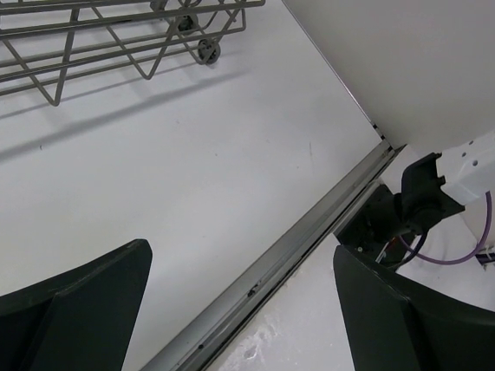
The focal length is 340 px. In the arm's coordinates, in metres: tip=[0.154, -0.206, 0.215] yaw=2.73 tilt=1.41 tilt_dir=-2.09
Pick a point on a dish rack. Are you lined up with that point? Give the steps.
Dish rack: pixel (191, 25)
Going straight down, the gripper lands at: (118, 321)
Gap right in the image ≈ 0.013 m
Gap up in the image ≈ 0.405 m
Image right, in the arm's axes = (cos(yaw), sin(yaw)) = (cos(2.73), sin(2.73)) = (-0.916, 0.400)
Image up, in the arm's axes = (-sin(yaw), cos(yaw)) = (-0.400, -0.916)
Move = gap right × image right + gap up × image up = 0.013 × (-0.916, 0.400) + 0.405 × (-0.400, -0.916) = (-0.174, -0.366) m
New position = tip + move = (0.154, -0.206) + (-0.174, -0.366) = (-0.020, -0.572) m
Distance to move = √((-0.174)² + (-0.366)²) = 0.405 m
Lined up (within 0.02 m)? 0.405 ≥ 0.02, so no
